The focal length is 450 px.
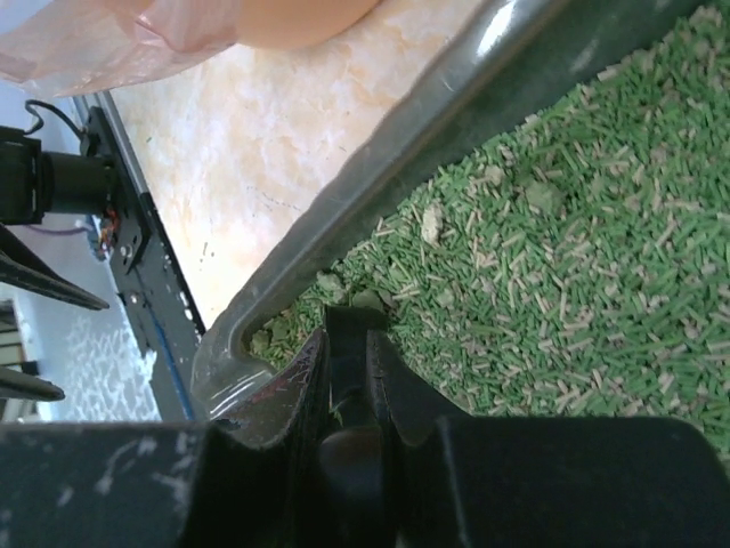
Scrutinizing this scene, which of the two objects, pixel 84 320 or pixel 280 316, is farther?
pixel 84 320

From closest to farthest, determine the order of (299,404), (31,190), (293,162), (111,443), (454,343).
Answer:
(111,443)
(299,404)
(454,343)
(293,162)
(31,190)

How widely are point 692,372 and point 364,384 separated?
0.092 m

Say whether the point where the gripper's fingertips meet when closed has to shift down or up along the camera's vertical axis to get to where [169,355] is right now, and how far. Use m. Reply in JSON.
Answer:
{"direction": "down", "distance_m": 0.054}

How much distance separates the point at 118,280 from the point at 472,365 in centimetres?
45.2

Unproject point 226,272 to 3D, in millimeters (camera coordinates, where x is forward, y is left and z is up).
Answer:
(357, 111, 4)

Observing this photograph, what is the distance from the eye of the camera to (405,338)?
20.2 cm

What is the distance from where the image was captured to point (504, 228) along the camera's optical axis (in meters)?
0.157

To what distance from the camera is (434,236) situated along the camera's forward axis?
174 millimetres

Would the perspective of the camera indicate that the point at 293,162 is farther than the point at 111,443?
Yes

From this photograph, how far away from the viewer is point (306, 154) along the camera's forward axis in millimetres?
284

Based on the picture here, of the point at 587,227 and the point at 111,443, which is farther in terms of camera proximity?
the point at 587,227

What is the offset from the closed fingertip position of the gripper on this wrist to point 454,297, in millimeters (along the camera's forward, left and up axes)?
(20, -38, 13)

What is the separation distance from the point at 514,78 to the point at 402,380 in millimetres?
100

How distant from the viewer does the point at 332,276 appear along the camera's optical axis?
0.703ft

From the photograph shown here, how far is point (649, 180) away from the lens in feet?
0.471

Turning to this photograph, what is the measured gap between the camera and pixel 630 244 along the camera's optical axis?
141mm

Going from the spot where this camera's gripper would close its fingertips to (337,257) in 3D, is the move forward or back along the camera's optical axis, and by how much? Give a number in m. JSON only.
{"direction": "forward", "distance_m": 0.054}

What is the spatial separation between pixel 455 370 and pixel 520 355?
0.034 metres

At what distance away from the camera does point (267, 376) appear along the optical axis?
0.685 feet

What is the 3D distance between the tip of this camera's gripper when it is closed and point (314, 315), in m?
0.076

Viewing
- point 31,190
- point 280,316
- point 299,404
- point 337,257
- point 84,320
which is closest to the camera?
point 299,404

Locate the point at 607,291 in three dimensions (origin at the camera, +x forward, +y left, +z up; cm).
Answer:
(13.4, -7.3, -0.4)

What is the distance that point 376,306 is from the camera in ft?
0.669

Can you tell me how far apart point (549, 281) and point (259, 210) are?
0.748 feet

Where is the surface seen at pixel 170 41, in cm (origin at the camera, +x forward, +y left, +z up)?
(15.5, 6.8, 8.2)

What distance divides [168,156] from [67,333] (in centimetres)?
38.3
